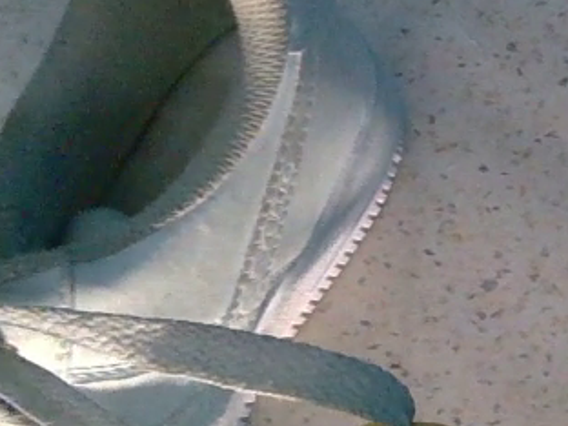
In this image, the depth of pixel <352, 334> is roughly 23 cm.
The distance of pixel <106, 417> from pixel <8, 102> is about 20 cm.
Looking through the camera, pixel <499, 341> is about 22 cm away.
The distance from the camera to pixel <292, 121> is 16 cm.
Comparing how far pixel <468, 192> and pixel <8, 102> are from the camera, the farther is pixel <8, 102>.
Measured from the camera, the closer of pixel <503, 263> and pixel <106, 417> is pixel <106, 417>.
